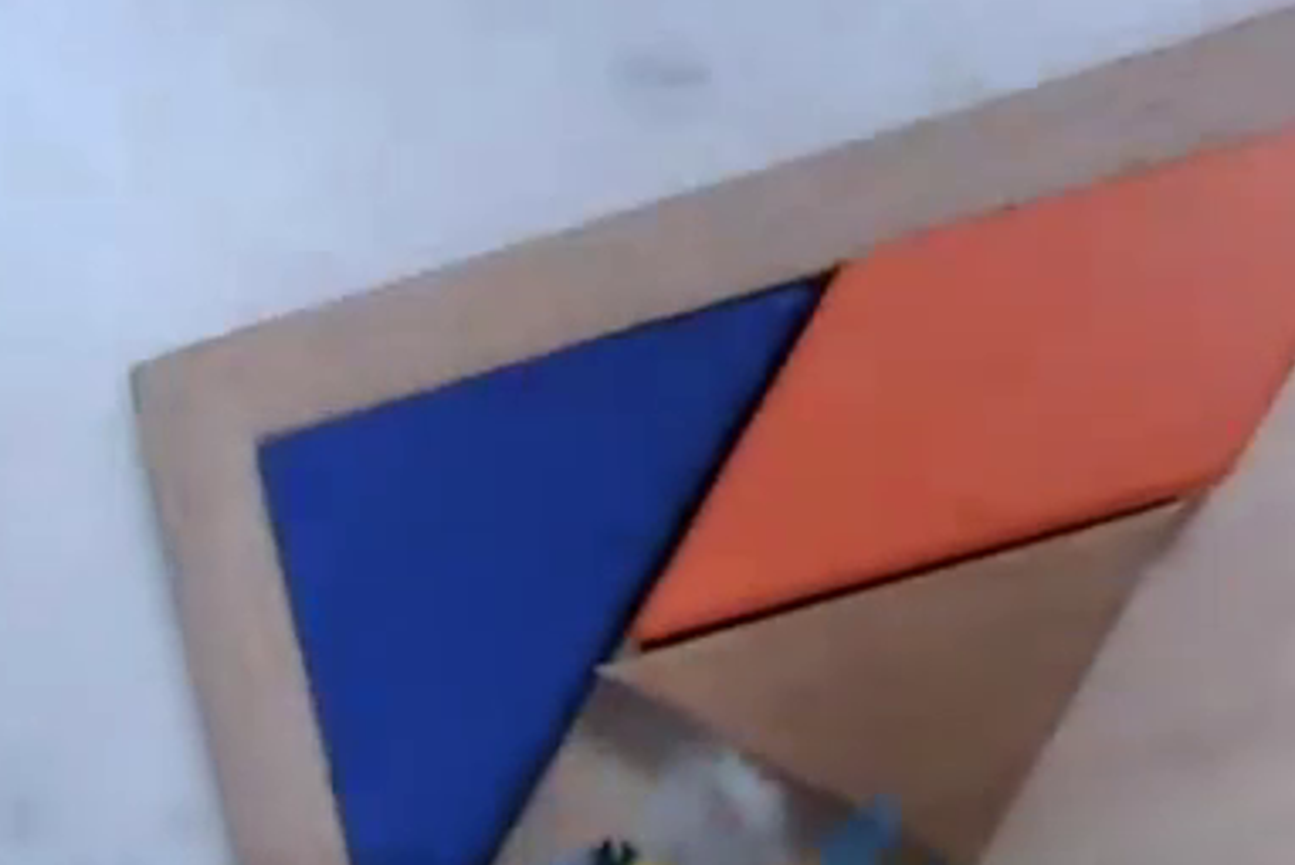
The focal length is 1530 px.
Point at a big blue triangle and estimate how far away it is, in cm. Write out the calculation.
Pixel: (479, 578)
Edge pixels: (284, 438), (618, 634)
Size in pixels = √((618 - 284)² + (634 - 438)²) = 387 px
Real size ≈ 3.3 cm
Depth = focal length × real size / size in pixels = 1530 × 3.3 / 387 = 13.0 cm
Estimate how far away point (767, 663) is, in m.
0.12
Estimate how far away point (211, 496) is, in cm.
13.0
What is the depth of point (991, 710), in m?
0.13
